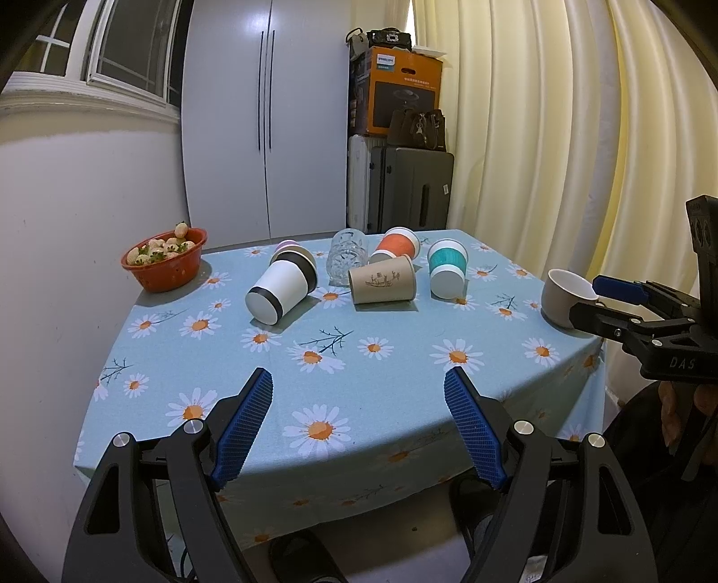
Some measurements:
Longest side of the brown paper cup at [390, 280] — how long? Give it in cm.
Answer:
Estimated 9.1 cm.
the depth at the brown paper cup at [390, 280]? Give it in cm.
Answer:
Looks like 38.0 cm.
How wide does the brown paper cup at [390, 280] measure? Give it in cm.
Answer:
About 5.6 cm.
